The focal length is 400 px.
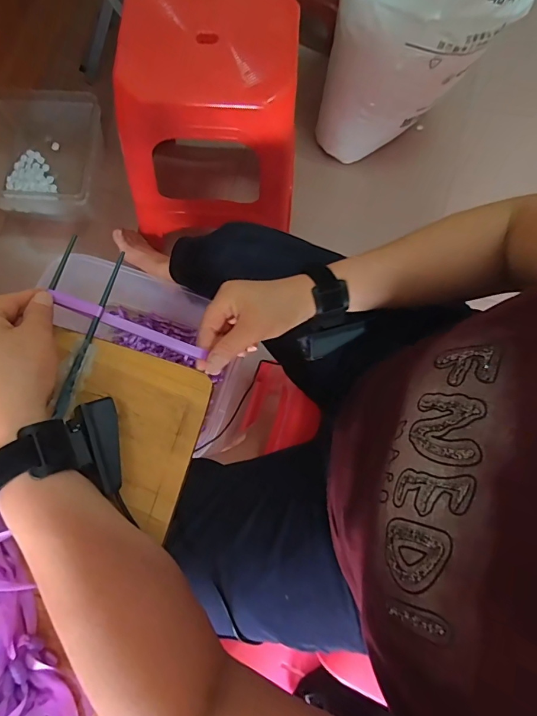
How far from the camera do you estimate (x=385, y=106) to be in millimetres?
1033

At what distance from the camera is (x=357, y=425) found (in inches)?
16.50

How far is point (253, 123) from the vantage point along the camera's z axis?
704mm

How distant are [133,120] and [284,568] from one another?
75.4cm

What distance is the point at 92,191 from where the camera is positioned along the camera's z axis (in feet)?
3.356

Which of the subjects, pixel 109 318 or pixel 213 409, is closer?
pixel 109 318

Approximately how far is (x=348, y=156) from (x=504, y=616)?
1.237 metres

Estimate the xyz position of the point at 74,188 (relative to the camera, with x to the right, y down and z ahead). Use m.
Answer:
(-0.567, -0.487, 1.078)

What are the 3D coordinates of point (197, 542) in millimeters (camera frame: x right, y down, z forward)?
(-88, 212, 462)

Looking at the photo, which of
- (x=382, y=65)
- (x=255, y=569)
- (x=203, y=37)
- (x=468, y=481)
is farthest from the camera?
(x=382, y=65)

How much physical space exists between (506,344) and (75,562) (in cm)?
29.0

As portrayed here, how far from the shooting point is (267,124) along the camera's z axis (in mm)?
708

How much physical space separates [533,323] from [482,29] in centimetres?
93.4

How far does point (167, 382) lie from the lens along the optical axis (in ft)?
1.089

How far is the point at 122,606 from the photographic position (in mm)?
238

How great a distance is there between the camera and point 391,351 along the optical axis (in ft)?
1.385

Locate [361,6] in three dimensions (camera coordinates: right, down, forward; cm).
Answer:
(18.9, -76.7, 89.2)

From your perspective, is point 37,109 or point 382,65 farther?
point 37,109

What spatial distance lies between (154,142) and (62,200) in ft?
1.233

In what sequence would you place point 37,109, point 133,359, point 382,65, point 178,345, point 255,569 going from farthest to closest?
point 37,109 > point 382,65 > point 255,569 > point 178,345 > point 133,359

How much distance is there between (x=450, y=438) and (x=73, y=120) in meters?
1.258

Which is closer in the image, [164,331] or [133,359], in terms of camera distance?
[133,359]

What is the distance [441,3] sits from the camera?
806mm
